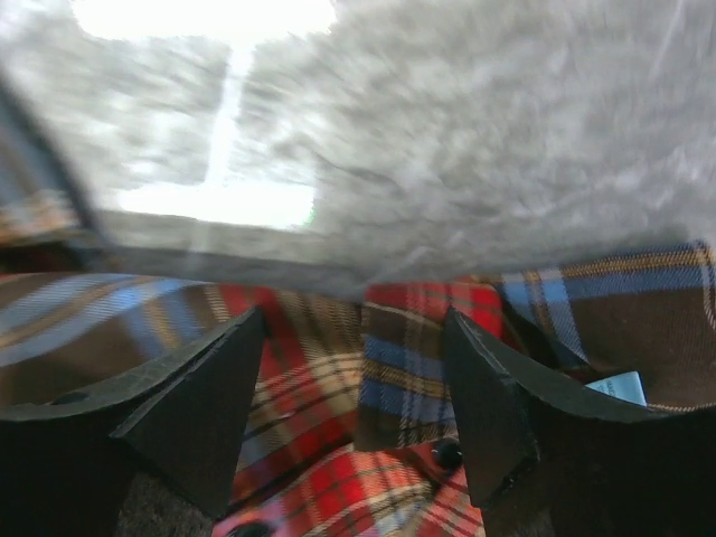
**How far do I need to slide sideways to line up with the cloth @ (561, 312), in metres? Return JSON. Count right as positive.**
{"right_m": 0.08}

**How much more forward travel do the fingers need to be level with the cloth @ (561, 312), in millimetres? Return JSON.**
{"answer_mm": 10}

